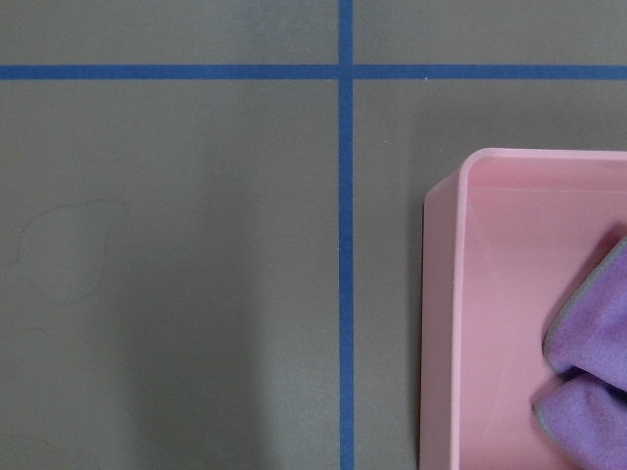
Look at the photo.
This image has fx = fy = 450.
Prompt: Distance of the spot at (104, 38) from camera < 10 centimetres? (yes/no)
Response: no

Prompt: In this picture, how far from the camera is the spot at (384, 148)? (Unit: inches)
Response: The spot at (384, 148) sits about 12.6 inches away.

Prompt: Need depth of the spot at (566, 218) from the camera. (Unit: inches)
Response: About 12.7 inches.

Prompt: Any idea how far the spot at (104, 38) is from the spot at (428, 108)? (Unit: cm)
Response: Just about 23.2 centimetres.

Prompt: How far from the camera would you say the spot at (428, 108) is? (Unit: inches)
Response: The camera is 12.6 inches from the spot at (428, 108).

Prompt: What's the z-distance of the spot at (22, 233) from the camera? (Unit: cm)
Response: I'd say 31.8 centimetres.

